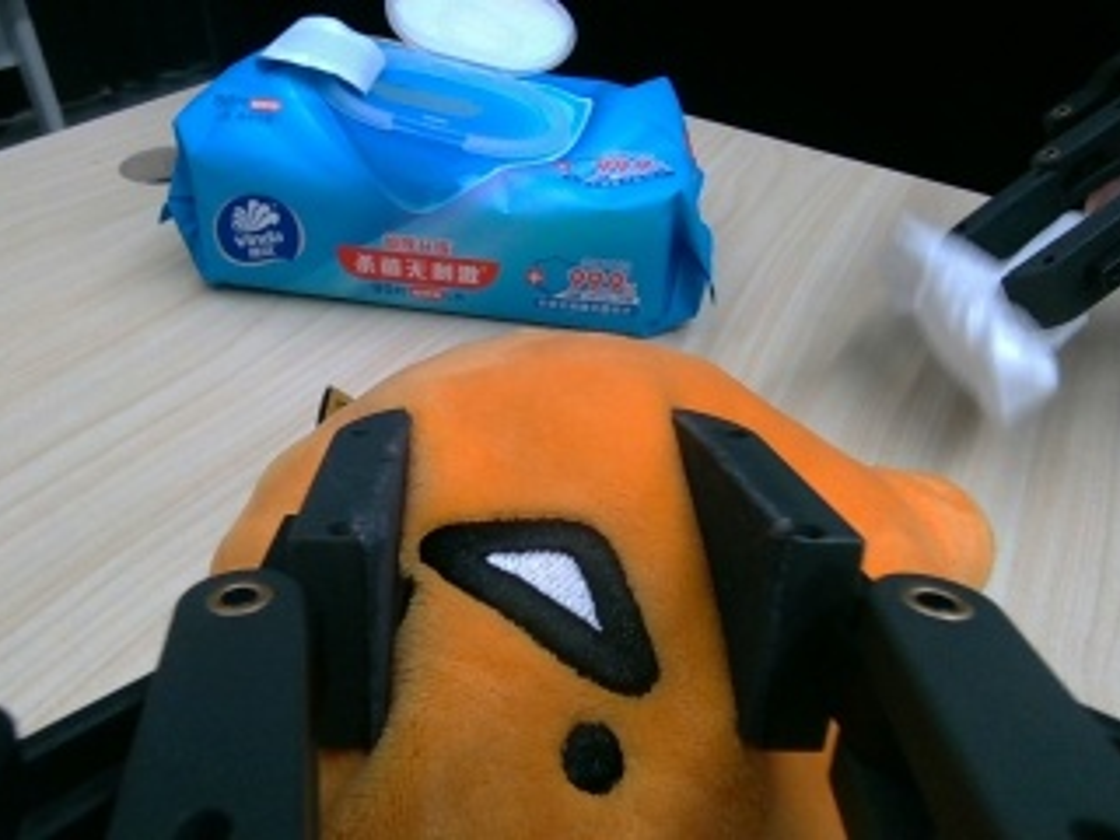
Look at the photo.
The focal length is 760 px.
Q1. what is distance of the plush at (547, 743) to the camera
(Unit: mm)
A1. 76 mm

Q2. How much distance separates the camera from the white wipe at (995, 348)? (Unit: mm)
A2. 219 mm

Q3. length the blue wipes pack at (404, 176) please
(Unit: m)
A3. 0.187 m

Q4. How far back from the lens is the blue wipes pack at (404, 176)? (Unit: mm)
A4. 268 mm

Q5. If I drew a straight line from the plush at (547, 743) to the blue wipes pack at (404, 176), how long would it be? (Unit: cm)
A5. 22.8 cm

